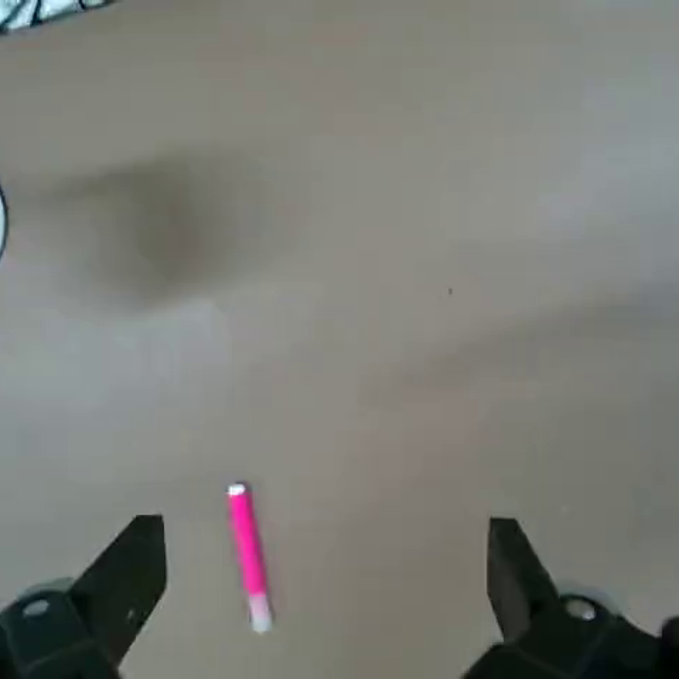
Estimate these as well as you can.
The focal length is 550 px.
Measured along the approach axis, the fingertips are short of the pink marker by thirty centimetres.
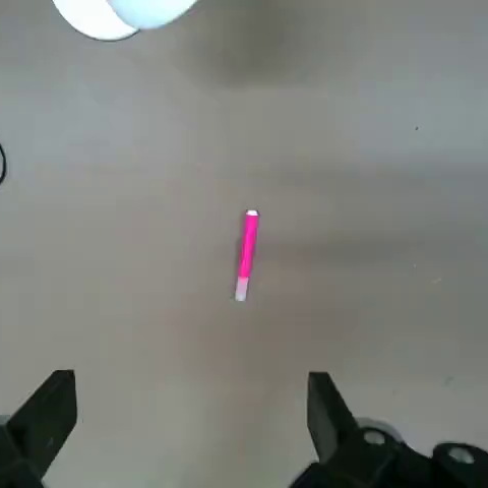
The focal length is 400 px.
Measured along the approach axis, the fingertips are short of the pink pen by forty-one centimetres.
